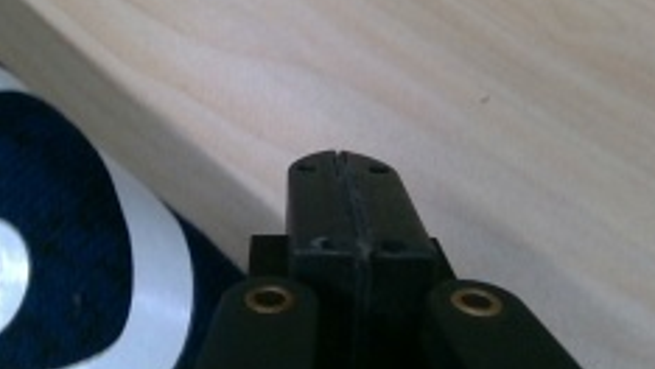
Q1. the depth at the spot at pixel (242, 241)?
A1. 145 millimeters.

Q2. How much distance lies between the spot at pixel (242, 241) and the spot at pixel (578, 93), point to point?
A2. 91 millimeters.

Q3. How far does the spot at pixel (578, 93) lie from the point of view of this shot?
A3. 156 millimeters.

